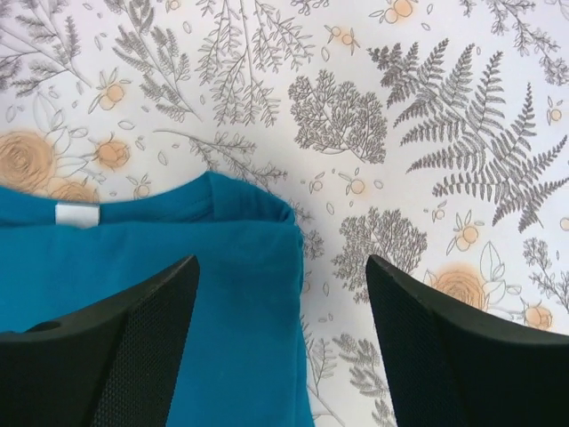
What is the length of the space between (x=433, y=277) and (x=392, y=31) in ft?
0.53

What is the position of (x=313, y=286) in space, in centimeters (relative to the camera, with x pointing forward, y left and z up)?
(22.2, -1.8, -4.4)

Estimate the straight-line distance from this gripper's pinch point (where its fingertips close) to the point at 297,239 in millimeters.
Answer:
52

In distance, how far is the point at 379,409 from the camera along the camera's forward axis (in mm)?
224

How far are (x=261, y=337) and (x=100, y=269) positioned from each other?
0.10m

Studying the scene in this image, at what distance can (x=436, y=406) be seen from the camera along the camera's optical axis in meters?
0.08

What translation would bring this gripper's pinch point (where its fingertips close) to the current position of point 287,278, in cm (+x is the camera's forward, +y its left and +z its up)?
(5.0, -0.3, -1.6)

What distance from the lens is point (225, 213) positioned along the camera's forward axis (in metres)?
0.21

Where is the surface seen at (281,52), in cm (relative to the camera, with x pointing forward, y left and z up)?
(22.2, 0.2, 10.6)

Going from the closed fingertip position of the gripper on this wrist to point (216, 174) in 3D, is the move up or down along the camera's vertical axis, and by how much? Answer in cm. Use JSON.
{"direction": "up", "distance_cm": 4.5}

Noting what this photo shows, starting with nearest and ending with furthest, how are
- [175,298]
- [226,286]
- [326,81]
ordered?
1. [175,298]
2. [226,286]
3. [326,81]

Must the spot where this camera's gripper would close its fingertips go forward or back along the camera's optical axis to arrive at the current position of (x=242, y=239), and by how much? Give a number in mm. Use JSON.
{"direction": "forward", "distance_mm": 50}

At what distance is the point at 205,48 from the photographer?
0.22 m

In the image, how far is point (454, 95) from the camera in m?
0.23

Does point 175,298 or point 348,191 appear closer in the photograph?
point 175,298

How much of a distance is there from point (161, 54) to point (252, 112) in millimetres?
68

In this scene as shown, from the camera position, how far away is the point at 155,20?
0.718 ft

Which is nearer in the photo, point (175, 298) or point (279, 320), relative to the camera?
point (175, 298)

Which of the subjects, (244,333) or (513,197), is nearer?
(244,333)

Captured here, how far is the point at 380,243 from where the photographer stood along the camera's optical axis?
0.736 ft

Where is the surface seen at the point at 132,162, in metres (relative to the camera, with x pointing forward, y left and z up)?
(0.217, 0.096, 0.034)

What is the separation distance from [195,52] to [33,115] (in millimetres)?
108

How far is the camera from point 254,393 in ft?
0.66

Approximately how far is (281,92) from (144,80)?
3.40 inches

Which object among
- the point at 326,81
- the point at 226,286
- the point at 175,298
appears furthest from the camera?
the point at 326,81

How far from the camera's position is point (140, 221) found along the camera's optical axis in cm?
21.3

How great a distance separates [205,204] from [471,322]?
166 millimetres
